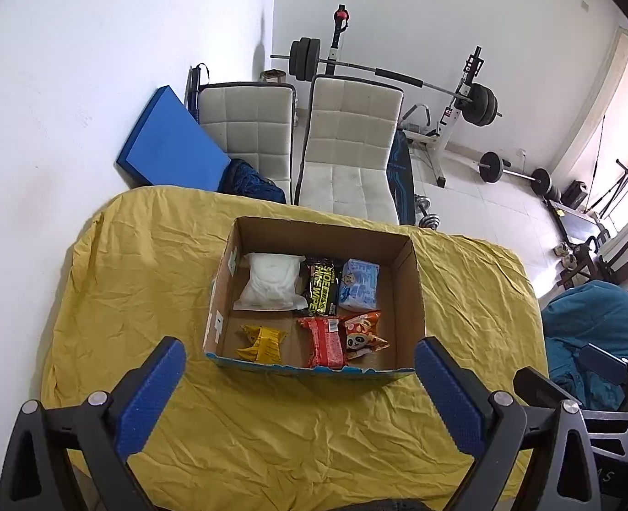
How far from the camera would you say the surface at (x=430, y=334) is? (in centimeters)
That's 52.4 cm.
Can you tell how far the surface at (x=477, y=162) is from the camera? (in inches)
Estimated at 90.2 in.
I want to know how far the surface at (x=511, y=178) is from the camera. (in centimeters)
I'd estimate 227.8 cm.
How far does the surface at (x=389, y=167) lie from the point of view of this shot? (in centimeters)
I'd say 169.6 cm.
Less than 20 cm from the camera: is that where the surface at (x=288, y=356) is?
nope
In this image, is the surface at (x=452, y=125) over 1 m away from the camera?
yep
